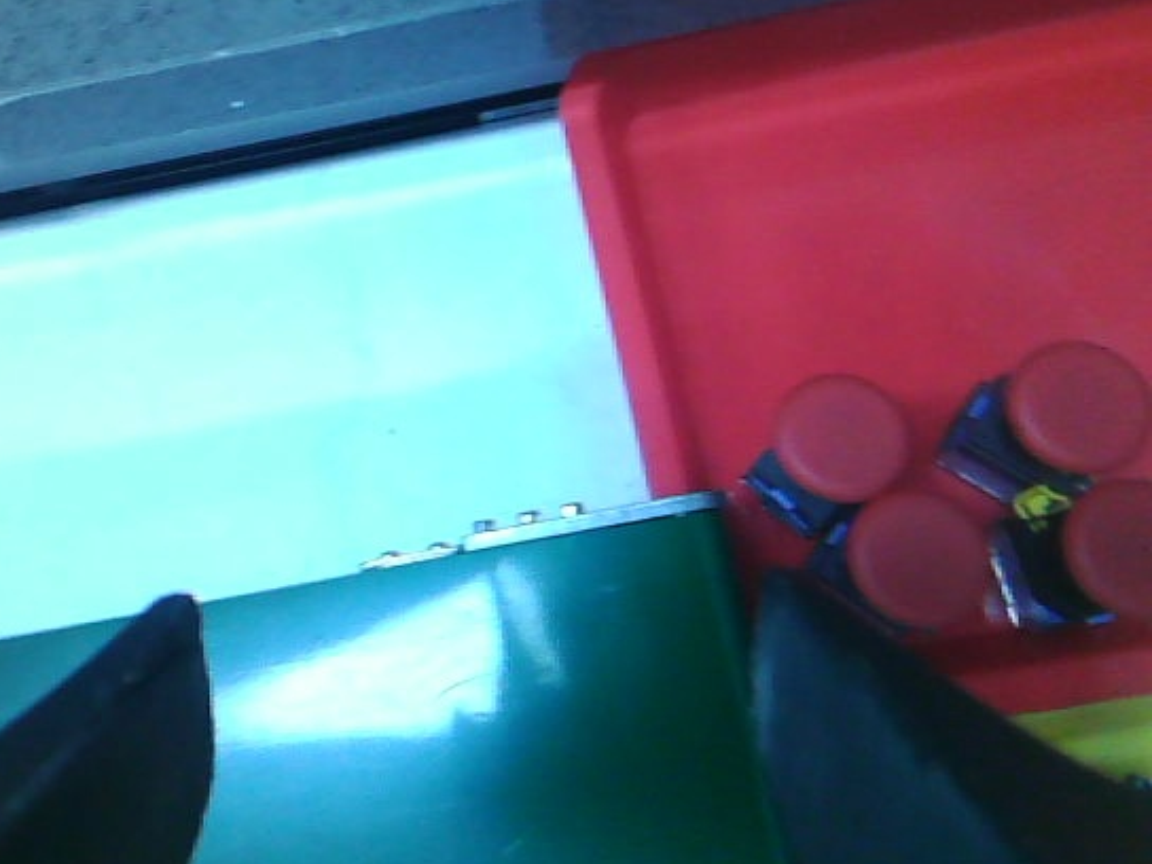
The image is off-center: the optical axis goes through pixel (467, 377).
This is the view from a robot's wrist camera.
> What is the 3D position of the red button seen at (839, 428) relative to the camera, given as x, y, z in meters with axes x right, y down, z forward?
(0.106, 0.015, 0.299)
